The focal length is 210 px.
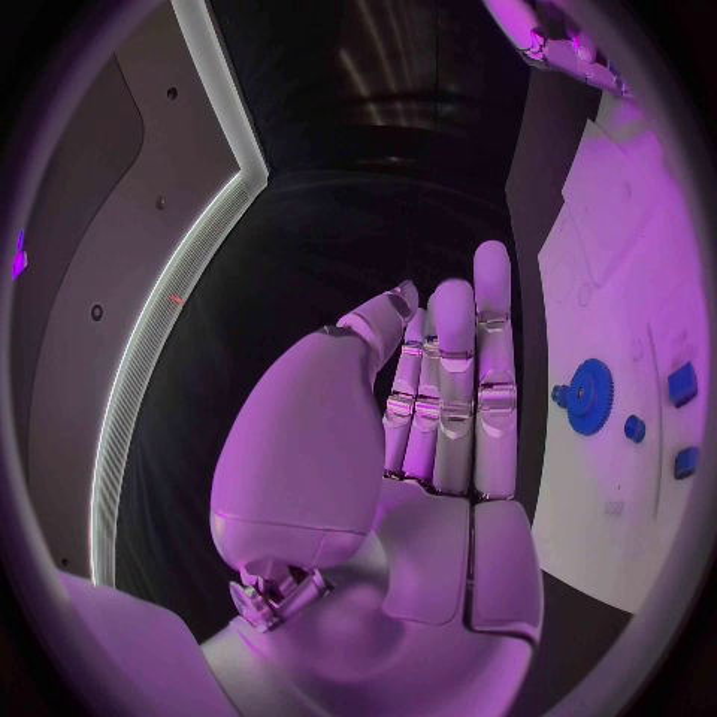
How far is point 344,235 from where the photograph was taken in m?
0.804

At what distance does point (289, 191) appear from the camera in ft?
3.437

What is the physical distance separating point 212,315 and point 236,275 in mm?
207

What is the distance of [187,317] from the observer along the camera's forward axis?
907 mm

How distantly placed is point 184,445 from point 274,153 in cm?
152.5

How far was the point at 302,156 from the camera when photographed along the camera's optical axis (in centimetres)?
102.7

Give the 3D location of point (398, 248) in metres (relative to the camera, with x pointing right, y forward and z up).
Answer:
(0.143, 0.724, 0.335)

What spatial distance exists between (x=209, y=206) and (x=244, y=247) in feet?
1.379

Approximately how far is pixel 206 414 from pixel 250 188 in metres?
1.252

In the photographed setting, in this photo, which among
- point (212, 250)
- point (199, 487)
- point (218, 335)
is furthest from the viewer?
point (212, 250)

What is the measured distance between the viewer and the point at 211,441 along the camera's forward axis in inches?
25.24

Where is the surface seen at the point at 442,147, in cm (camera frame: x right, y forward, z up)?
(39.8, 72.6, 81.8)

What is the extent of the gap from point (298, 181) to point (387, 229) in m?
0.764

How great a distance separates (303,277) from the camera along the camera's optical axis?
2.561 ft

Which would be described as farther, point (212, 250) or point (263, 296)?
point (212, 250)

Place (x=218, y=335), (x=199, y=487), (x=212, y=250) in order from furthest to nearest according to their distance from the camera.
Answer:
(x=212, y=250), (x=218, y=335), (x=199, y=487)

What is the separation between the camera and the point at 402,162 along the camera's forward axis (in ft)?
2.836

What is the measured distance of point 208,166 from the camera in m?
0.856

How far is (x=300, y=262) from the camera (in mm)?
812

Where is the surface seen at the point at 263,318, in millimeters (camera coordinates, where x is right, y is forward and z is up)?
(-396, 762, 127)

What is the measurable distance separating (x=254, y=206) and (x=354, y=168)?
2.301 feet

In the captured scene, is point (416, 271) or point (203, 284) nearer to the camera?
point (416, 271)
